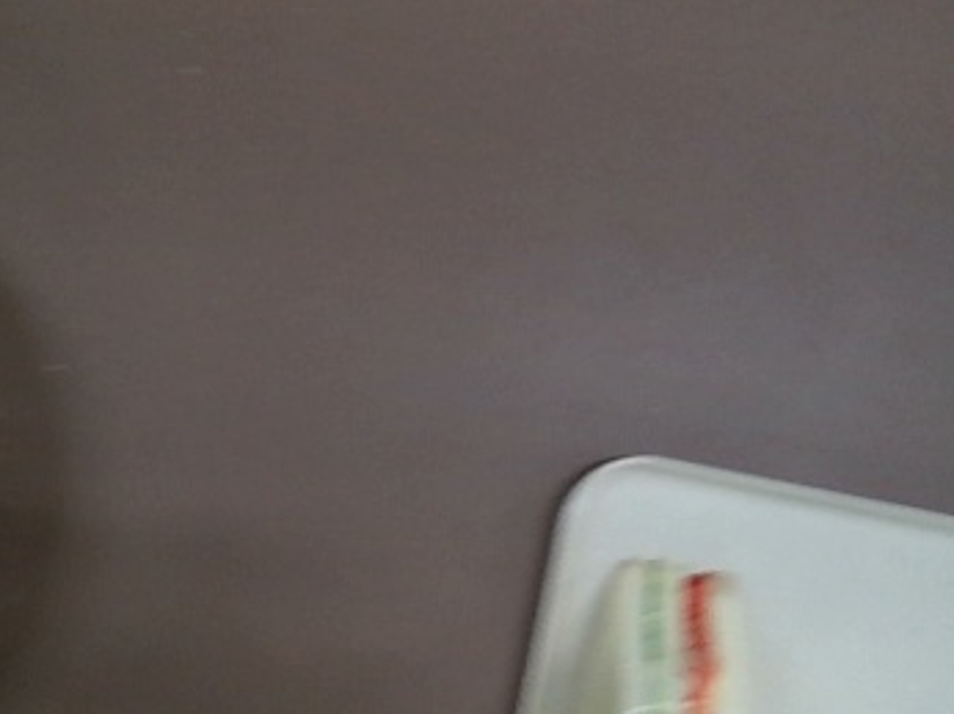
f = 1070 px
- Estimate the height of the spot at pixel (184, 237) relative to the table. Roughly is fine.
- ~0.00 m
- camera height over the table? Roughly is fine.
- ~0.47 m
